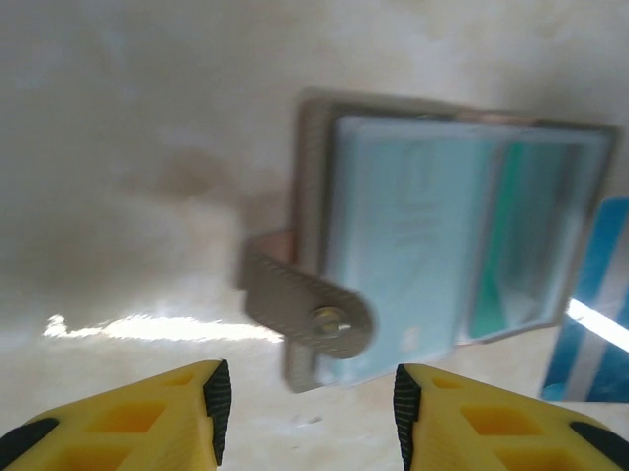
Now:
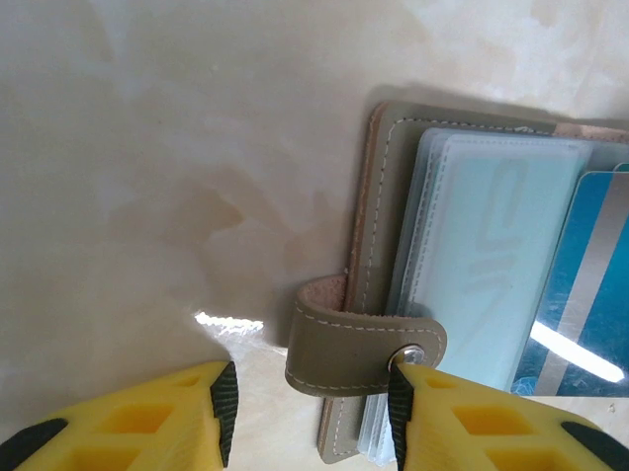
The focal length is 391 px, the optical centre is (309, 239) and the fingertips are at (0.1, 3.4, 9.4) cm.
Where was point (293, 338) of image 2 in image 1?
[250, 282]
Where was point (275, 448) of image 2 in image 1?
[250, 377]
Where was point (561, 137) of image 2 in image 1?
[460, 123]
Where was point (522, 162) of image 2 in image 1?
[428, 144]
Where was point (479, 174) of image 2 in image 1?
[389, 154]
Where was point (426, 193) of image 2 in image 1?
[344, 170]
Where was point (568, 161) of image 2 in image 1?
[470, 142]
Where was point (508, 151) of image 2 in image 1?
[414, 135]
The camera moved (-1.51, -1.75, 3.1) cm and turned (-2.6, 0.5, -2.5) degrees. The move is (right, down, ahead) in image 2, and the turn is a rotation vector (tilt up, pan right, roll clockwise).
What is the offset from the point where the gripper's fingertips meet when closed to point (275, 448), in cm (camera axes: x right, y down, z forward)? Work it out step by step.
Same point in image 1: (250, 377)
Lens distortion: small
With the camera's turn undone = (250, 377) rotated by (2.6, -0.5, 2.5) degrees = (242, 355)
Parallax in y = 355 - 448 = -93 px
Pixels from centre = 355 - 239 = 116 px
Depth = (focal length * move down - pixels from centre * move ahead) / parallax = (391 * (-1.75) - 116 * 3.1) / (-93) = (-684.25 - 359.6) / (-93) = -1043.85 / (-93) = 11.2 cm
Right of the camera = (x - centre x) * depth / focal length = (275 - 309) * 11.2 / 391 = -1.0 cm
Down from the camera = (y - centre y) * depth / focal length = (448 - 239) * 11.2 / 391 = 6.0 cm
From the fingertips = (right, down, depth) - fingertips = (-1.0, 6.0, 11.2) - (0.1, 3.4, 9.4) = (-1.1, 2.6, 1.8) cm
If I closed now, would that point be between the fingertips? no
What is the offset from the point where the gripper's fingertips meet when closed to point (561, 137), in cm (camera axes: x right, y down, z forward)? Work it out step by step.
Same point in image 1: (460, 123)
Lens distortion: small
With the camera's turn undone = (460, 123) rotated by (2.6, -0.5, 2.5) degrees = (464, 111)
Parallax in x = 464 - 561 = -97 px
Pixels from centre = 464 - 309 = 155 px
Depth = (focal length * move right - pixels from centre * move ahead) / parallax = (391 * (-1.51) - 155 * 3.1) / (-97) = (-590.41 - 480.5) / (-97) = -1070.91 / (-97) = 11.0 cm
Right of the camera = (x - centre x) * depth / focal length = (561 - 309) * 11.0 / 391 = 7.1 cm
Down from the camera = (y - centre y) * depth / focal length = (137 - 239) * 11.0 / 391 = -2.9 cm
From the fingertips = (right, down, depth) - fingertips = (7.1, -2.9, 11.0) - (0.1, 3.4, 9.4) = (7.0, -6.3, 1.6) cm
If I closed now, would that point be between the fingertips? no
